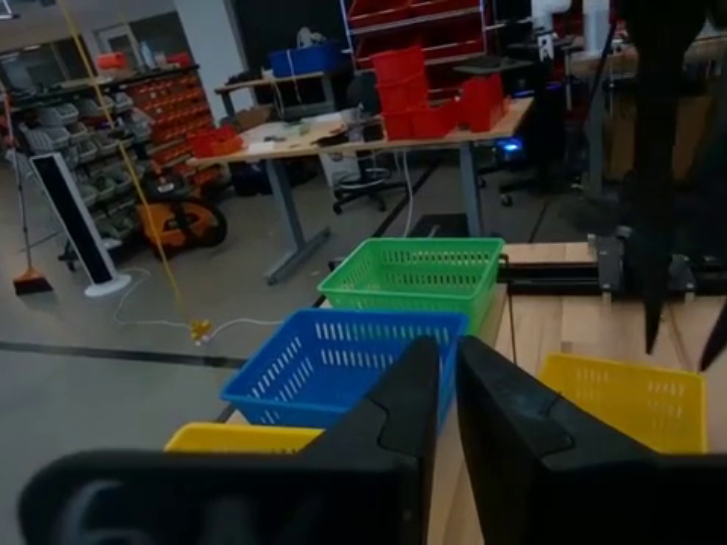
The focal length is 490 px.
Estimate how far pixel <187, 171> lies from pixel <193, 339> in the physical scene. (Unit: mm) Straight line: 2073 mm.
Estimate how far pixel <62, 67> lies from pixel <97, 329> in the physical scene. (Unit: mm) Straight line: 3330 mm.
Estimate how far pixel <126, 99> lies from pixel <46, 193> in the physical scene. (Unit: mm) Straight line: 1254 mm.
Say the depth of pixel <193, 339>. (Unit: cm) Somewhere near 258.5 cm.
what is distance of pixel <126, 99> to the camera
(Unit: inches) The depth is 160.9 in.
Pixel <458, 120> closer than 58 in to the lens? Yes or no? no
